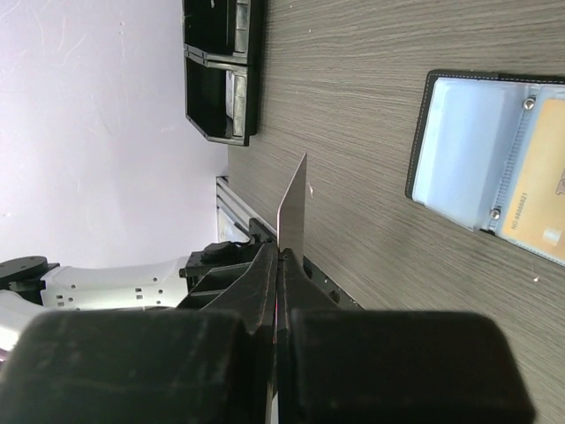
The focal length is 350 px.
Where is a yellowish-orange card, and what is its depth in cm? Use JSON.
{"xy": [534, 221], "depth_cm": 20.7}
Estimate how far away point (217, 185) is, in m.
0.804
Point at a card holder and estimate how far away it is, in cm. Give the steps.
Position in the image: (487, 167)
Edges: (484, 230), (494, 73)
Size in pixels = sqrt((494 - 484)^2 + (230 - 73)^2) = 157 px
Real size ≈ 10.3 cm
Distance from the camera = focal length * real size / size in pixels = 350 * 10.3 / 157 = 23.0 cm
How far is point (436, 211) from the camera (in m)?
0.269
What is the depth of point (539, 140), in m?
0.200
